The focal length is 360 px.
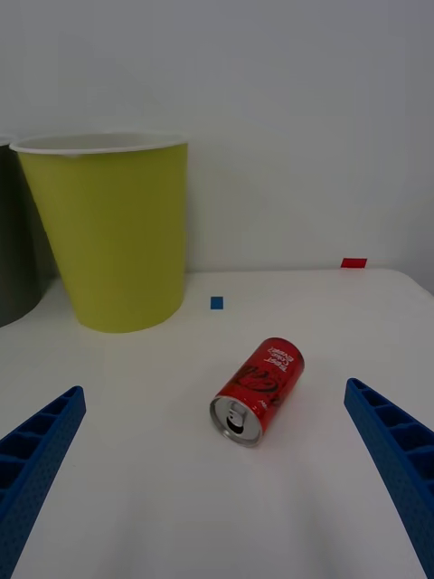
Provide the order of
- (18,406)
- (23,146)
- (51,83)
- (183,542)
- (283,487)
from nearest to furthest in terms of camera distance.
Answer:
(183,542), (283,487), (18,406), (23,146), (51,83)

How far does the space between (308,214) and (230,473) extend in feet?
1.40

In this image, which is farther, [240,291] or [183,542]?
[240,291]

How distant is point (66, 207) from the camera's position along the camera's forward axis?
0.37 m

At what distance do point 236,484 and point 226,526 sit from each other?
0.109ft

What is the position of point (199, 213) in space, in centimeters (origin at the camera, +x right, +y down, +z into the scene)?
(-2.3, -12.9, 58.0)

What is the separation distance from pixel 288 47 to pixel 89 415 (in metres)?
0.51

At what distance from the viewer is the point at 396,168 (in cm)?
54.9

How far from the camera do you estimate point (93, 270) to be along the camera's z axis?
0.42 metres

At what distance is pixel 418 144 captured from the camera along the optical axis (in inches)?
20.95

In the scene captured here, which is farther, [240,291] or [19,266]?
[240,291]

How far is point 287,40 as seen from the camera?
1.516ft

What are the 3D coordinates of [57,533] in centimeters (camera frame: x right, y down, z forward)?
(-11.2, 17.3, 25.2)

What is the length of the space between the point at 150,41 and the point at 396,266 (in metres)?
0.53

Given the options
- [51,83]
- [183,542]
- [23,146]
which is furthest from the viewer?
[51,83]

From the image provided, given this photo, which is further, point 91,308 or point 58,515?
point 91,308

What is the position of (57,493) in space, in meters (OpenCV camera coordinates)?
(-0.124, 0.160, 0.278)

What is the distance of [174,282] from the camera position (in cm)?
48.7

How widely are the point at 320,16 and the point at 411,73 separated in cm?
15.0

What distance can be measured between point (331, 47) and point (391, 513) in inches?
20.96

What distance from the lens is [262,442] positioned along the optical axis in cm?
31.8

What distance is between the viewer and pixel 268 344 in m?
0.36

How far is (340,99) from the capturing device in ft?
1.64
